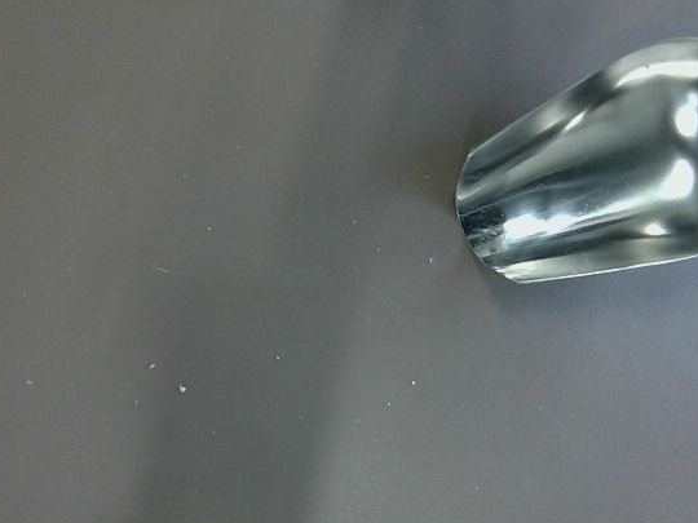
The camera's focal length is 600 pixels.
Give the depth of the metal scoop located at (618, 163) relative to the camera. Tell me briefly.
=> Approximately 27.5 cm.
Distance from the metal scoop located at (618, 163) to point (31, 380)? Tell me briefly.
=> Just about 30.9 cm.
From the camera, how far is point (507, 288)? Tell me briefly.
=> It's roughly 30.1 cm from the lens.
